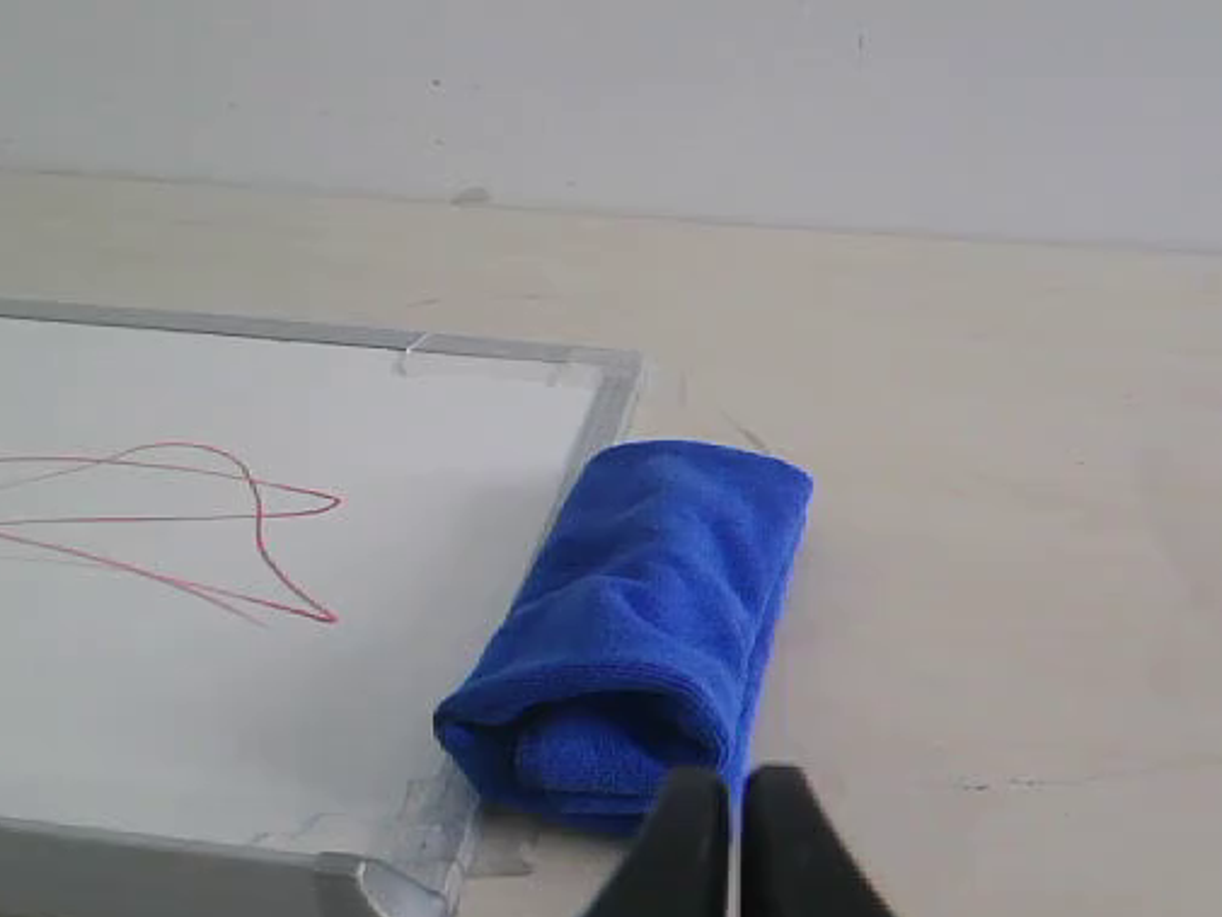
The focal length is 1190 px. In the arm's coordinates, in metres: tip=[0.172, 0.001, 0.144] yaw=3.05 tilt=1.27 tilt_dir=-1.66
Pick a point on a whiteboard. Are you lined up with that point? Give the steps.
Whiteboard: pixel (197, 702)
Going straight down, the gripper lands: below the image
Error right in the image ≈ -0.166 m
Error up in the image ≈ 0.181 m
Image right, in the arm's axes = (cos(yaw), sin(yaw)) = (cos(3.05), sin(3.05)) = (-0.996, 0.091)
Image up, in the arm's axes = (-sin(yaw), cos(yaw)) = (-0.091, -0.996)
Move = error right · image right + error up · image up = -0.166 · (-0.996, 0.091) + 0.181 · (-0.091, -0.996) = (0.149, -0.195) m
Goal = tip + move = (0.172, 0.001) + (0.149, -0.195) = (0.321, -0.194) m
Distance to move = √(0.149² + (-0.195)²) = 0.245 m
Lined up (within 0.02 m)? 0.245 ≥ 0.02, so no
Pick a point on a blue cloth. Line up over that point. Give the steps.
Blue cloth: pixel (647, 615)
Going straight down, the gripper lands: below the image
Error right in the image ≈ -0.029 m
Error up in the image ≈ 0.176 m
Image right, in the arm's axes = (cos(yaw), sin(yaw)) = (cos(3.05), sin(3.05)) = (-0.996, 0.091)
Image up, in the arm's axes = (-sin(yaw), cos(yaw)) = (-0.091, -0.996)
Move = error right · image right + error up · image up = -0.029 · (-0.996, 0.091) + 0.176 · (-0.091, -0.996) = (0.013, -0.178) m
Goal = tip + move = (0.172, 0.001) + (0.013, -0.178) = (0.185, -0.177) m
Distance to move = √(0.013² + (-0.178)²) = 0.178 m
Lined up already (within 0.02 m)? 0.178 ≥ 0.02, so no
